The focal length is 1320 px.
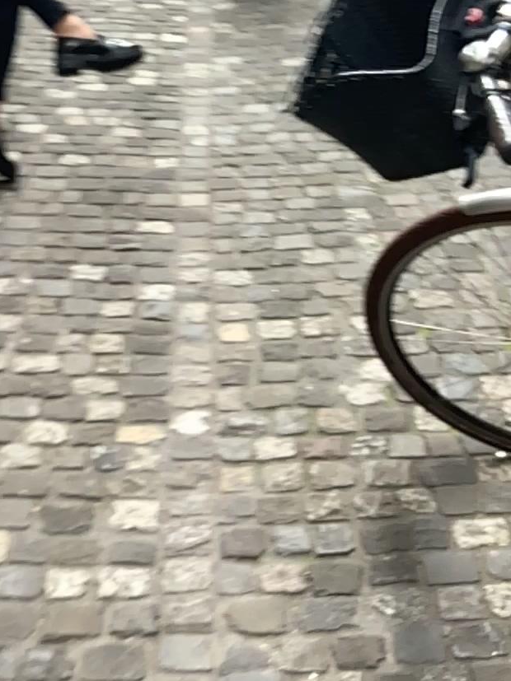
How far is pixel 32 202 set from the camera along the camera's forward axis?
13.0 ft

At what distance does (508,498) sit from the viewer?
8.34 ft

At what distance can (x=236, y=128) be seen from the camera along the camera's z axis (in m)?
4.56

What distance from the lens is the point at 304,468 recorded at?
2.68 m

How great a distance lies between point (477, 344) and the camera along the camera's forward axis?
9.61ft

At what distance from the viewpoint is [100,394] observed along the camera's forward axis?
2.95 meters

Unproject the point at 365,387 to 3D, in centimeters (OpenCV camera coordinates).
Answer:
(25, 11, 296)

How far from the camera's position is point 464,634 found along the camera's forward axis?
220 centimetres

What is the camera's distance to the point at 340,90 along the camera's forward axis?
2.02 metres

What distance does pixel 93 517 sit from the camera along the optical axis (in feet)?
8.29
